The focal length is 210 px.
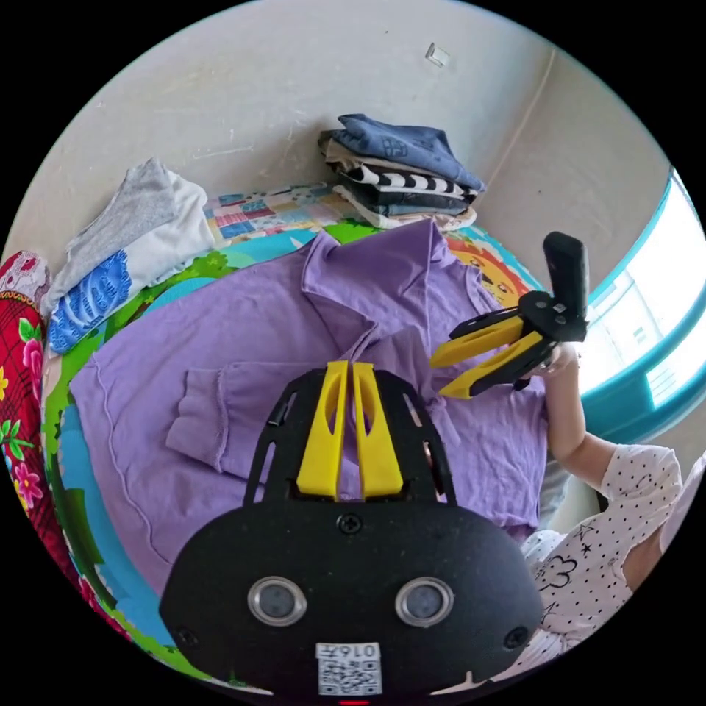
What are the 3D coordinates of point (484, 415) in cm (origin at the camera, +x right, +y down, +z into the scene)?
(20.7, 9.1, 29.6)

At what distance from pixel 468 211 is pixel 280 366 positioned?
91.8 centimetres

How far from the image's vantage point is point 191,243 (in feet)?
0.90

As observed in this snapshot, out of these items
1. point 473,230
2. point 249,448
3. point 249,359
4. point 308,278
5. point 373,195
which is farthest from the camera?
point 473,230

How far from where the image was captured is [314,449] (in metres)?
0.07

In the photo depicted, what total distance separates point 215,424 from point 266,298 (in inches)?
8.27

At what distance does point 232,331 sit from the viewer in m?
0.28

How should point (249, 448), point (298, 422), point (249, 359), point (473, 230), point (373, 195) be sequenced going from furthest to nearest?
point (473, 230) → point (373, 195) → point (249, 359) → point (249, 448) → point (298, 422)

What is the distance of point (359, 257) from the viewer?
0.36m

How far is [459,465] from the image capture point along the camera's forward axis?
25.5cm

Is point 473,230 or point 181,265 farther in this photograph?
point 473,230

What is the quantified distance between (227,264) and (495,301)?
65.2 centimetres

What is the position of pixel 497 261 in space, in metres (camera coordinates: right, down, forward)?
(0.544, -0.382, 0.646)

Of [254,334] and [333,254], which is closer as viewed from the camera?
[254,334]

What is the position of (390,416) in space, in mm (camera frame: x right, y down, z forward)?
(14, 24, 85)

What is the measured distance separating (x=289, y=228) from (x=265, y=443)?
57.4 cm

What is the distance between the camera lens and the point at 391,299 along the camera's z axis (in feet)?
1.17

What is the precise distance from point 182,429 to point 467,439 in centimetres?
38.8

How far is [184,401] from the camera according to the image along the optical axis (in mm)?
208

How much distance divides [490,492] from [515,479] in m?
0.07

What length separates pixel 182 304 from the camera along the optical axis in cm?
26.9

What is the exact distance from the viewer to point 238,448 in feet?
0.67

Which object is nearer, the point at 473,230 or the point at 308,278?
the point at 308,278
